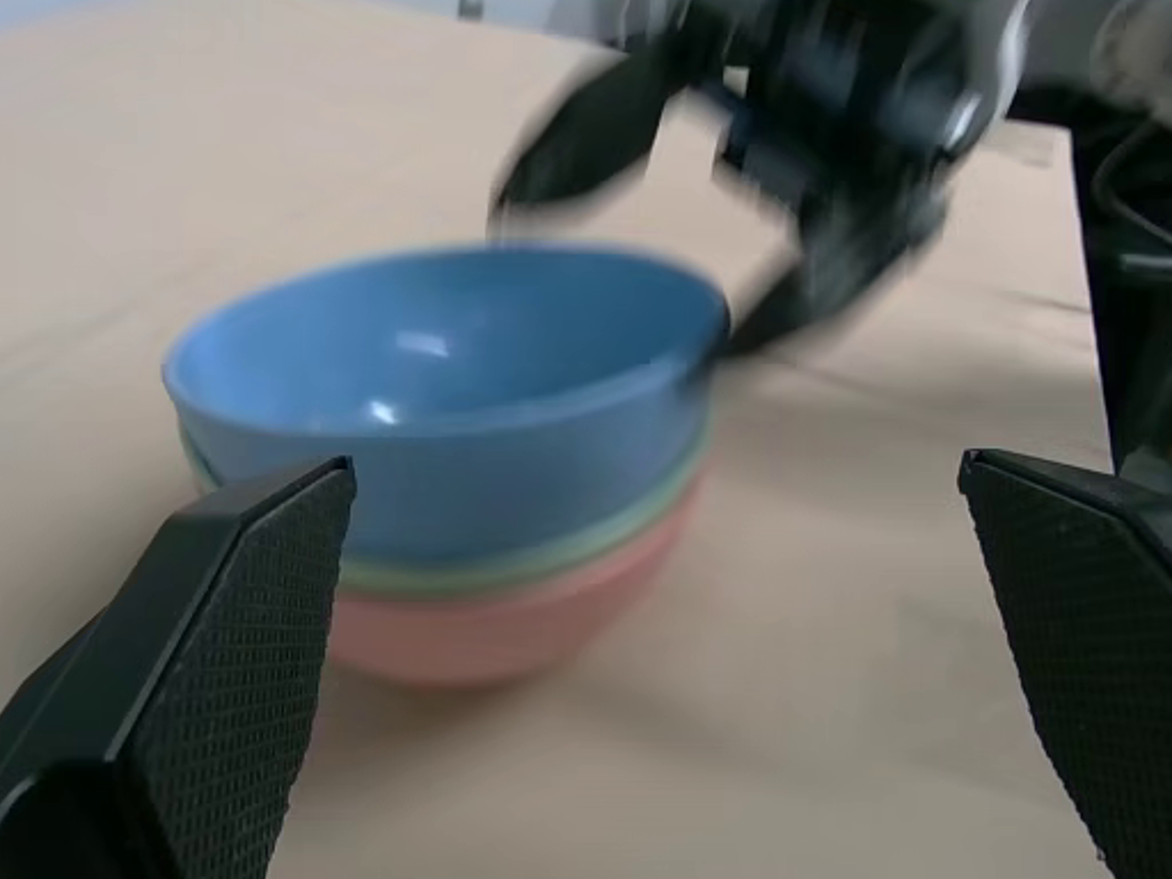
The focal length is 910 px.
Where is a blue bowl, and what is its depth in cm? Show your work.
Position in the image: (594, 399)
Opposite edges: (193, 440), (694, 372)
Span in pixels = √((694 - 193)² + (440 - 372)²) = 506 px
Actual span ≈ 10.3 cm
Distance from the camera = focal length · actual span / span in pixels = 910 · 10.3 / 506 = 18.5 cm
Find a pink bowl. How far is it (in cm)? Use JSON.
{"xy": [452, 642], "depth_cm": 19.1}
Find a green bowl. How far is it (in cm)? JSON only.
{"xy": [502, 573], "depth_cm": 18.1}
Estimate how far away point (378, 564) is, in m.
0.176
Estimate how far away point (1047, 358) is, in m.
0.395
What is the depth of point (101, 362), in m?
0.346
